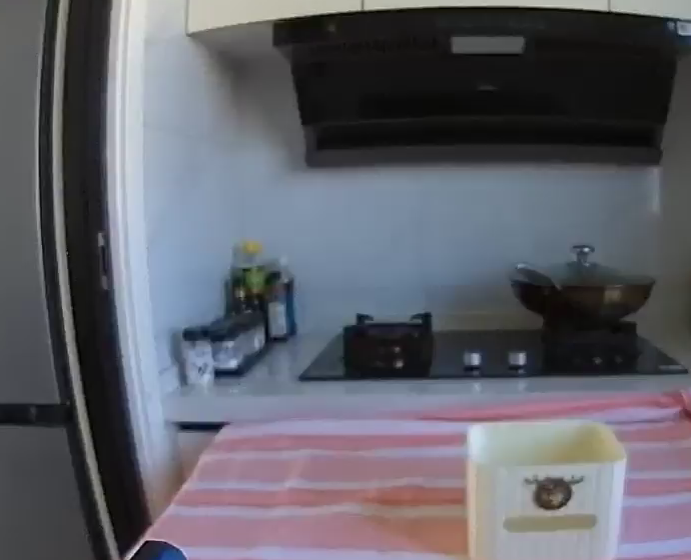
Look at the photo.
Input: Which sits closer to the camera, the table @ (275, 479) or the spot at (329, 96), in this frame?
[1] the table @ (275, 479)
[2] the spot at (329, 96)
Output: [1] the table @ (275, 479)
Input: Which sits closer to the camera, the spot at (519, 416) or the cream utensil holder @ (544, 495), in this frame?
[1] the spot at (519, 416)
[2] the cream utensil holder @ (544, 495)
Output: [2] the cream utensil holder @ (544, 495)
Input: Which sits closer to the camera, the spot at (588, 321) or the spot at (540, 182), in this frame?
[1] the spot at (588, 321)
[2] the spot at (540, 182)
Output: [1] the spot at (588, 321)
